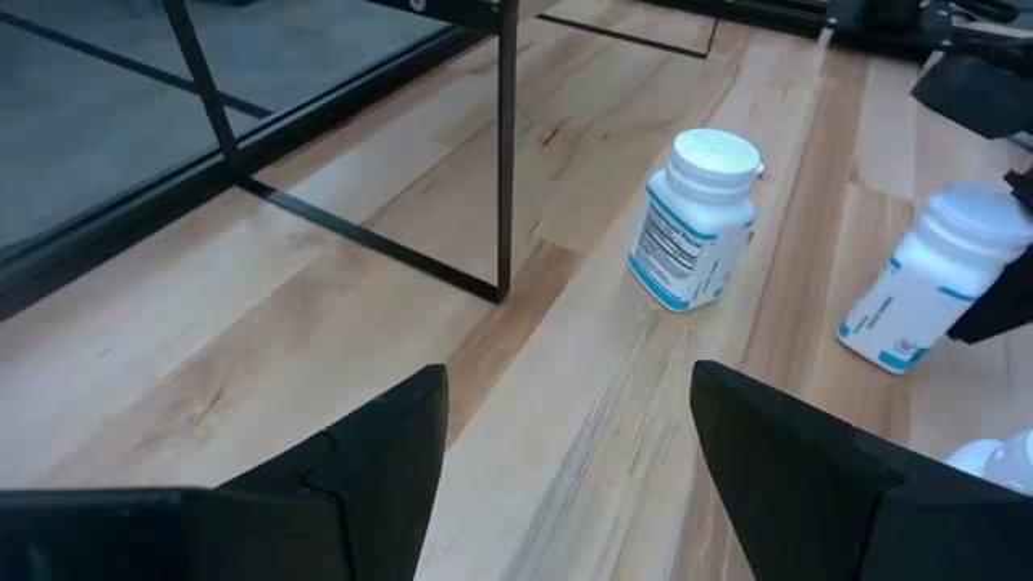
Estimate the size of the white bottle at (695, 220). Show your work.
True size ≈ 9.2 cm
Opposite edges: (674, 311), (717, 130)
Size in the image = √((717 − 674)² + (311 − 130)²) = 186 px
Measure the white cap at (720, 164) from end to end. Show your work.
True size ≈ 3.9 cm
Opposite edges: (672, 152), (758, 174)
Size in the image = √((758 − 672)² + (174 − 152)²) = 89 px
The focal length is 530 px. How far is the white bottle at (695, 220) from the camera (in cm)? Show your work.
Distance = focal length × true size ÷ size in the image = 530 × 9.2 ÷ 186 = 26.2 cm
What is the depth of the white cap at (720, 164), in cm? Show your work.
Distance = focal length × true size ÷ size in the image = 530 × 3.9 ÷ 89 = 23.2 cm
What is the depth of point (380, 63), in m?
0.443
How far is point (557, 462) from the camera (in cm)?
21.8
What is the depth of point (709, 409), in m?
0.097
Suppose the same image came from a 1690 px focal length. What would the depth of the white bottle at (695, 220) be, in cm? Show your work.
Distance = focal length × true size ÷ size in the image = 1690 × 9.2 ÷ 186 = 83.6 cm
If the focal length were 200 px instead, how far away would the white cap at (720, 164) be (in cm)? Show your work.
Distance = focal length × true size ÷ size in the image = 200 × 3.9 ÷ 89 = 8.8 cm
